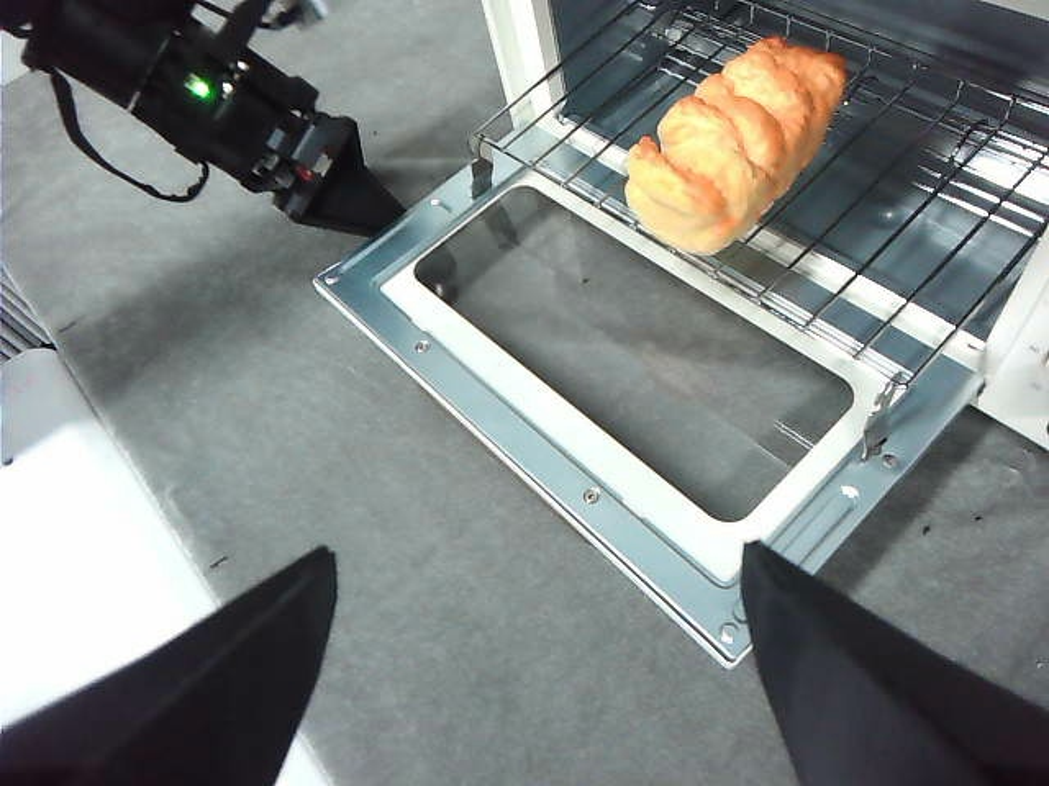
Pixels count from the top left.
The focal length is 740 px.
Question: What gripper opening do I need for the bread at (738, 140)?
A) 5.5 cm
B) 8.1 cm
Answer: A)

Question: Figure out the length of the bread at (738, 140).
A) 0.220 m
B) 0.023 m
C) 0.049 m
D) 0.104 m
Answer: D)

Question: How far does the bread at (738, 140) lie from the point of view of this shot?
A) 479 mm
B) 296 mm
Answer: B)

